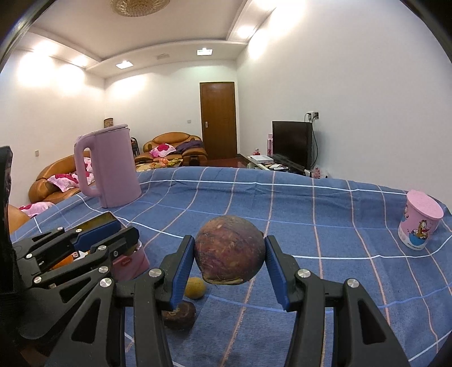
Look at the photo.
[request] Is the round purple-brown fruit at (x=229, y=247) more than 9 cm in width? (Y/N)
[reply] N
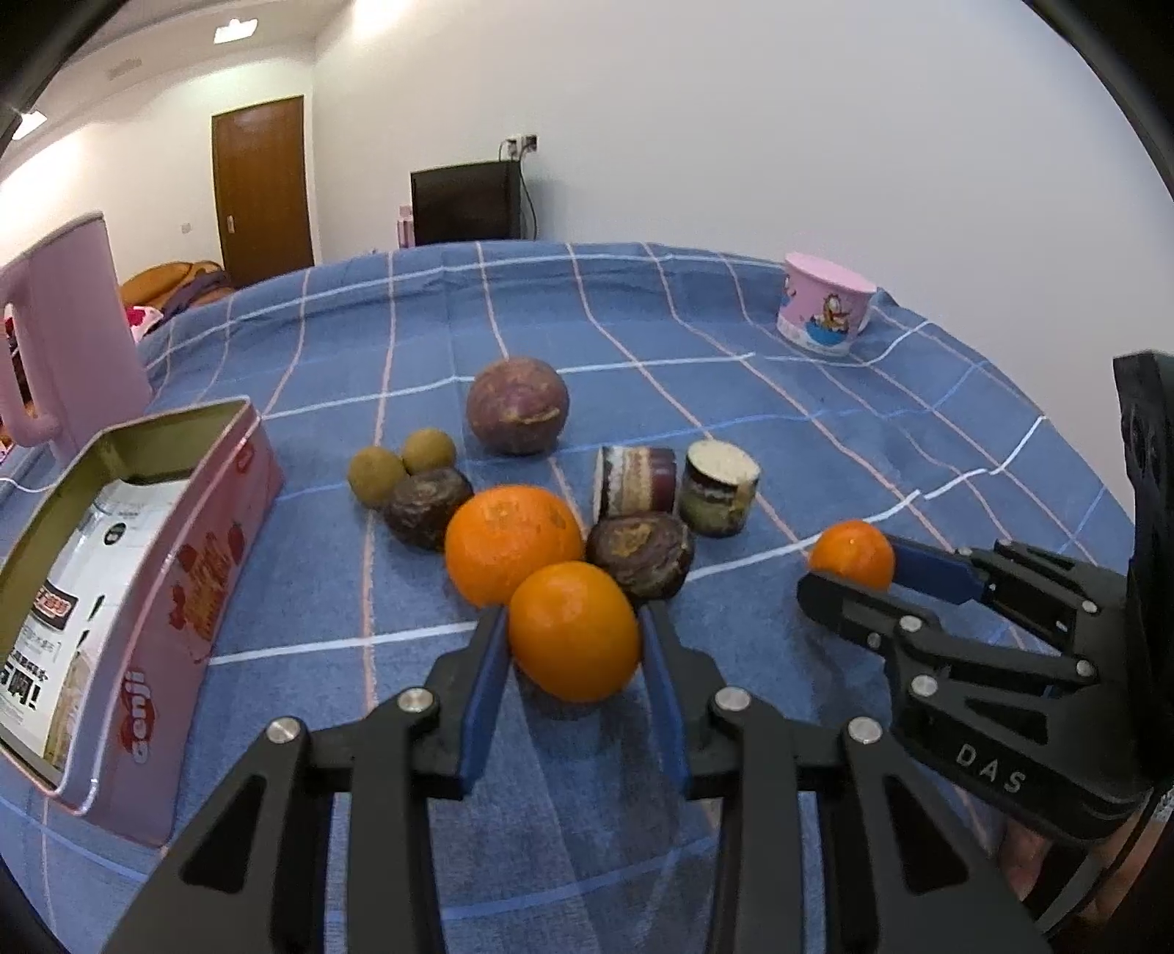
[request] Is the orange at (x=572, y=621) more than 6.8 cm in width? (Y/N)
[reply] N
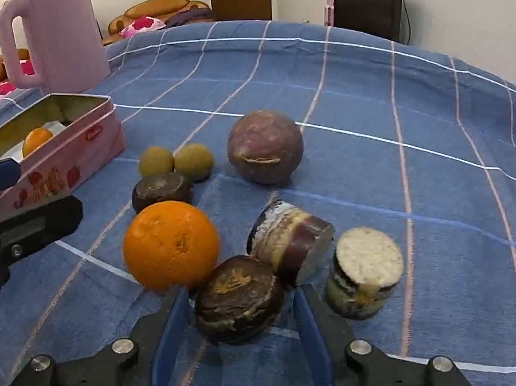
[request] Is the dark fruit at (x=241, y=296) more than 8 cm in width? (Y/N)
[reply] N
